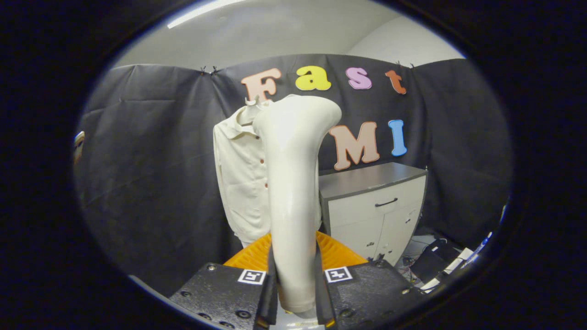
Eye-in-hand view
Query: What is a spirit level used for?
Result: It is used to check whether a surface is perfectly horizontal or vertical.
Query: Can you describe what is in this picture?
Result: A gripper holds a smooth white object with a flared top in front of a cream shirt, a cabinet and dark curtains with colorful letters on them.
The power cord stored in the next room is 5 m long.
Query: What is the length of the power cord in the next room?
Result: The power cord is 5 m long.
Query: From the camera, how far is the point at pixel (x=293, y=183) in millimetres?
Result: 98 mm
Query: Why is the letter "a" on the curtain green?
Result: It's not green; it's yellow.
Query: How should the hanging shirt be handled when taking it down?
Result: Lift it gently by the shoulders so the fabric does not stretch or crease.
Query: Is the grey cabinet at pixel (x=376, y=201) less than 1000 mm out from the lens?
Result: Yes
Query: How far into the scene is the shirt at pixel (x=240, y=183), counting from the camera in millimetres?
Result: 566 mm
